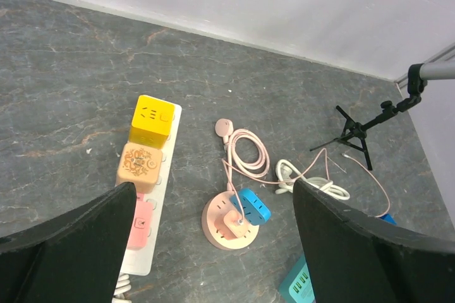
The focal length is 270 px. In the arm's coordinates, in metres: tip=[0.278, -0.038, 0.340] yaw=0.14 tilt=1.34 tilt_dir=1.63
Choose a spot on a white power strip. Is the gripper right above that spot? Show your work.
White power strip: pixel (138, 258)
Going straight down, the gripper lands at: (144, 246)
Gap right in the image ≈ -0.005 m
Gap up in the image ≈ -0.016 m
Image right, in the arm's axes = (cos(yaw), sin(yaw)) = (cos(0.14), sin(0.14)) = (0.990, 0.140)
Image up, in the arm's axes = (-sin(yaw), cos(yaw)) = (-0.140, 0.990)
Move = gap right · image right + gap up · image up = -0.005 · (0.990, 0.140) + (-0.016) · (-0.140, 0.990) = (-0.003, -0.017) m
Goal = tip + move = (0.278, -0.038) + (-0.003, -0.017) = (0.275, -0.055) m
Distance to move = √((-0.003)² + (-0.017)²) = 0.017 m
Lined up (within 0.02 m)? 0.017 < 0.02, so yes
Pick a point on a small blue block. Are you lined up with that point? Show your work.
Small blue block: pixel (256, 209)
Going straight down, the gripper lands at: (144, 246)
Gap right in the image ≈ 0.164 m
Gap up in the image ≈ 0.057 m
Image right, in the arm's axes = (cos(yaw), sin(yaw)) = (cos(0.14), sin(0.14)) = (0.990, 0.140)
Image up, in the arm's axes = (-sin(yaw), cos(yaw)) = (-0.140, 0.990)
Move = gap right · image right + gap up · image up = 0.164 · (0.990, 0.140) + 0.057 · (-0.140, 0.990) = (0.154, 0.079) m
Goal = tip + move = (0.278, -0.038) + (0.154, 0.079) = (0.432, 0.041) m
Distance to move = √(0.154² + 0.079²) = 0.173 m
Lined up (within 0.02 m)? 0.173 ≥ 0.02, so no
